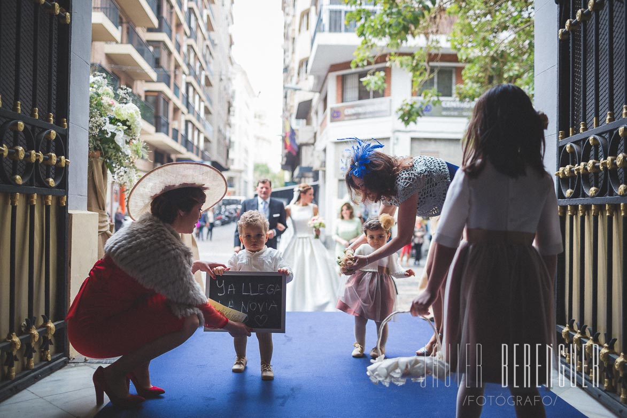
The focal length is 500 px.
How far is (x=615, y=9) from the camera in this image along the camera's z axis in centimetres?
346

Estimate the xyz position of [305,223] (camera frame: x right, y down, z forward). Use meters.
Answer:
(-0.13, 0.25, 8.34)

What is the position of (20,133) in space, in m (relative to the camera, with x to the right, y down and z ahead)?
(-2.18, -0.56, 3.71)

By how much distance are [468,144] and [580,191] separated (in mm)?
1920

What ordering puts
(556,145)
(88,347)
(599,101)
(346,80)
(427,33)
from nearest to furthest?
(88,347)
(599,101)
(556,145)
(427,33)
(346,80)

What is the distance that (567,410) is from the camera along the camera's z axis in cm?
334

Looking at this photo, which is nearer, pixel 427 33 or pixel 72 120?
pixel 72 120

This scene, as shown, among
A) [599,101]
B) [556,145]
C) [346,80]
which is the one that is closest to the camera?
[599,101]

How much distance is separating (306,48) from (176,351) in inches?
898

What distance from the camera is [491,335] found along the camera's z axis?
2.35 metres

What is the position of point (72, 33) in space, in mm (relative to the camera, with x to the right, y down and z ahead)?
(-2151, -1570, 4469)

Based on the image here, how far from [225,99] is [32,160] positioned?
2471 inches

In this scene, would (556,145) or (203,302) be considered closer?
(203,302)

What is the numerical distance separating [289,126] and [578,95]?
45.1 metres

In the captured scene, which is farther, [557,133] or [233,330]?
[557,133]

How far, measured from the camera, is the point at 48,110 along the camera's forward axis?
13.4 ft

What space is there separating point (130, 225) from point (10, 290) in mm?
1090

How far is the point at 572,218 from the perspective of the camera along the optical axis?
408cm

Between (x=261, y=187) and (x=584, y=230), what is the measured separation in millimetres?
5019

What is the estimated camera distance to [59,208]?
4230 millimetres

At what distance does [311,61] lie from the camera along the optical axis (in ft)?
71.6

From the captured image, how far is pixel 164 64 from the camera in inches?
1158

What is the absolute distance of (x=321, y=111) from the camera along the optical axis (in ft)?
84.7
